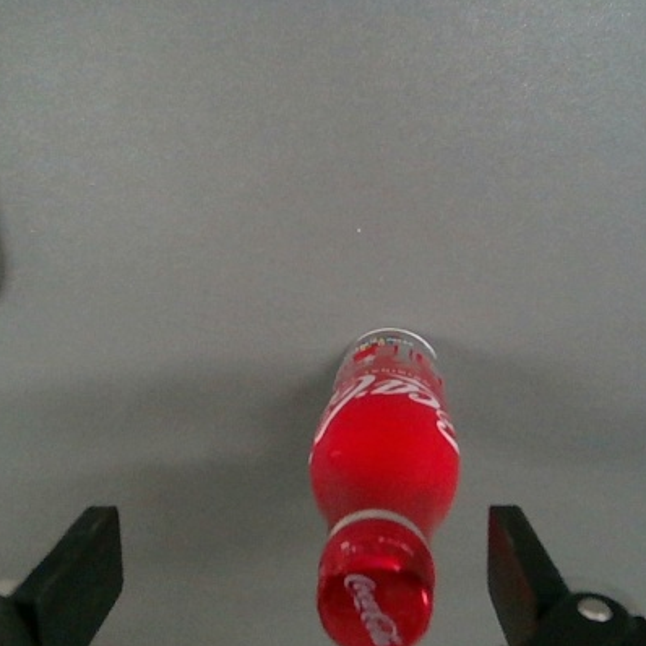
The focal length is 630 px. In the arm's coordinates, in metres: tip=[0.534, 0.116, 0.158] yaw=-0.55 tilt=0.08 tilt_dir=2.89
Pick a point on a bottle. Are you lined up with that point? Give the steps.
Bottle: pixel (385, 452)
Where the gripper would land: (315, 454)
Error right in the picture ≈ 0.022 m
Error up in the picture ≈ 0.004 m
Picture right, in the arm's axes = (cos(yaw), sin(yaw)) = (cos(-0.55), sin(-0.55)) = (0.853, -0.523)
Picture up, in the arm's axes = (-sin(yaw), cos(yaw)) = (0.523, 0.853)
Move = error right · picture right + error up · picture up = 0.022 · (0.853, -0.523) + 0.004 · (0.523, 0.853) = (0.021, -0.008) m
New position = tip + move = (0.534, 0.116) + (0.021, -0.008) = (0.555, 0.108) m
Length of the move = √(0.021² + (-0.008)²) = 0.022 m
Lined up (within 0.02 m)? 0.022 ≥ 0.02, so no
